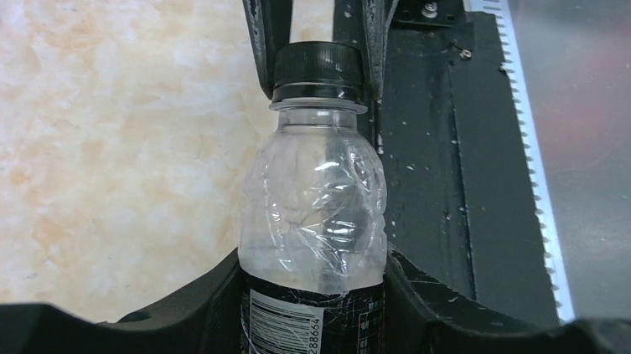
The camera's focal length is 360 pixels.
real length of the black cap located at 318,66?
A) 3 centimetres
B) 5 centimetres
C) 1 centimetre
A
